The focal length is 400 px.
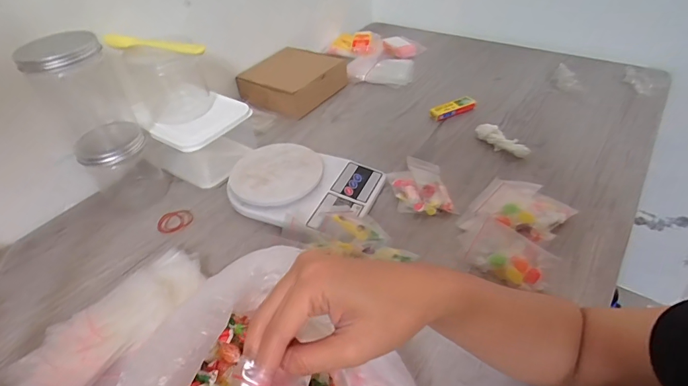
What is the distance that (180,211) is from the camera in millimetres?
585

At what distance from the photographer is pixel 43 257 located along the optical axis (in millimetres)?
548

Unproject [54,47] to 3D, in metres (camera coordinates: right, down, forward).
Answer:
(-0.348, -0.175, 0.477)

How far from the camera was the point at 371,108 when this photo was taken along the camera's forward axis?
763 millimetres

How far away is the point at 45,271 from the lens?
0.530 m

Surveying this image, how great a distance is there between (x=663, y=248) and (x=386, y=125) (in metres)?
0.826

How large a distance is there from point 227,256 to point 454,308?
0.341 metres

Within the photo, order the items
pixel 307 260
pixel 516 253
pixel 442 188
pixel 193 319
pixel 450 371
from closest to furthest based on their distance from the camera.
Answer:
pixel 307 260 → pixel 193 319 → pixel 450 371 → pixel 516 253 → pixel 442 188

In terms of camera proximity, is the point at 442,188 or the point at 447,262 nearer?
the point at 447,262

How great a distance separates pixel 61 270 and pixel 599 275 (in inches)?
26.40

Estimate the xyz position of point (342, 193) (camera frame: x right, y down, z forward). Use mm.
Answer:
(-2, 1, 553)

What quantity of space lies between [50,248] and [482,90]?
2.439 feet

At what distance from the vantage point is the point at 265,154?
60.9 centimetres

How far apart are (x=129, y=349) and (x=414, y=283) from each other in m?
0.322

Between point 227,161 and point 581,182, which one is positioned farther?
point 227,161

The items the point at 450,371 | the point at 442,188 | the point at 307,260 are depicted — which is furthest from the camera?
the point at 442,188

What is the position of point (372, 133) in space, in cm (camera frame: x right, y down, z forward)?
(5.1, -10.8, 71.3)

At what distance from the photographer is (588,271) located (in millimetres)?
449

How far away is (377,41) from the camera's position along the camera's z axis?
3.094 ft

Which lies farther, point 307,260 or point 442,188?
point 442,188

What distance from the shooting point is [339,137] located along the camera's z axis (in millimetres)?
698

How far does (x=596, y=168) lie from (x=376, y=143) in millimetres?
335

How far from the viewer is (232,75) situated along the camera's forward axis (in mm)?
804
